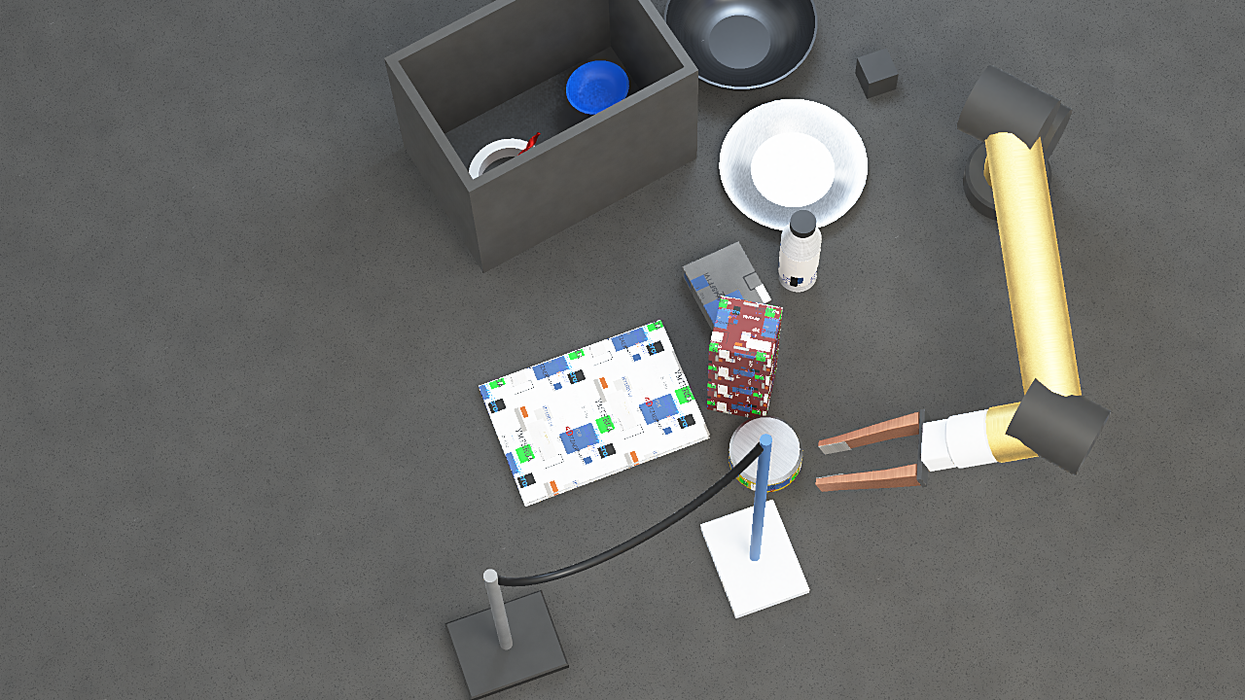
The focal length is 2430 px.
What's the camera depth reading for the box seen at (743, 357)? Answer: 2.68 m.
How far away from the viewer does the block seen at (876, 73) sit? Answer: 2.97 m.
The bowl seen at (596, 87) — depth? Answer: 2.97 m.
